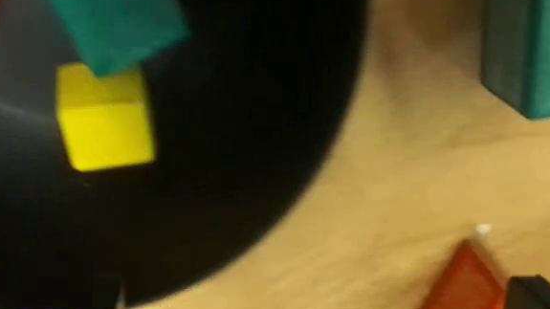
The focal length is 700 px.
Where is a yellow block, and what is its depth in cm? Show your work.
Position in the image: (102, 102)
Endpoints: (98, 79), (111, 168)
Apparent size = sqrt((111 - 98)^2 + (168 - 79)^2) = 90 px
Physical size: about 2.7 cm
Depth = focal length * physical size / apparent size = 700 * 2.7 / 90 = 21.0 cm
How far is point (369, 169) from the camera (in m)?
0.27
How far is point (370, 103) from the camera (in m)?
0.25
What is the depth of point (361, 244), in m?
0.28
